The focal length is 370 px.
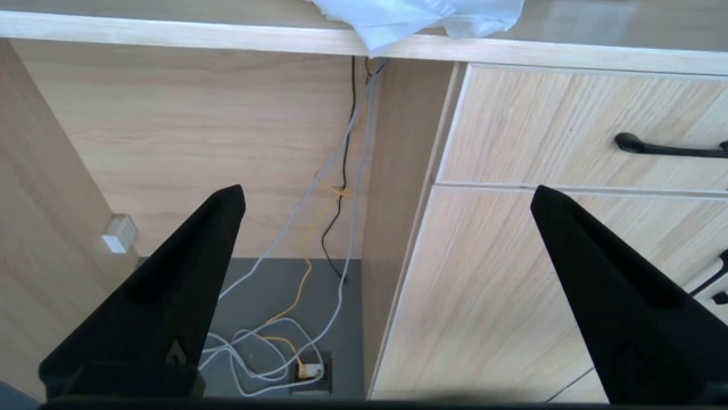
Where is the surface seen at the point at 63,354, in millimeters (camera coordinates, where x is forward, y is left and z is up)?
(69, 55, -26)

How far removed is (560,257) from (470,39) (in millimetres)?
201

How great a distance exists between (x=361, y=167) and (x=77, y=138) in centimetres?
68.5

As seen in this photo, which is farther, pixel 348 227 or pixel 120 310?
pixel 348 227

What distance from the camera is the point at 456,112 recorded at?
31.0 centimetres

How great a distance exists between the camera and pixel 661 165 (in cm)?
36.5

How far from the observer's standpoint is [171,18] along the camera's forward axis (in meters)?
0.256

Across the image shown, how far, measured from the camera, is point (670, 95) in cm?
30.9

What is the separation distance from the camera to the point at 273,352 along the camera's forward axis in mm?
1076

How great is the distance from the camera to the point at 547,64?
0.933 feet

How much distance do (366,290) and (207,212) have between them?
0.933 meters

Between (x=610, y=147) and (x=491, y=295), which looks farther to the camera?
(x=491, y=295)

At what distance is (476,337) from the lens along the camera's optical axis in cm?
64.4

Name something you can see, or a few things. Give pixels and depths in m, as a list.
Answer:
- light wooden cupboard [512,285]: 0.522 m

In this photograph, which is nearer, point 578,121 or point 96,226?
point 578,121

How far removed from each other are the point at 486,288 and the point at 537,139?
0.253 m

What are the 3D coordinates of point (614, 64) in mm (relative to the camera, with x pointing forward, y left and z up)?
(286, -183, 111)

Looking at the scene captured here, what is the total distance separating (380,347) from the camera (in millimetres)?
691
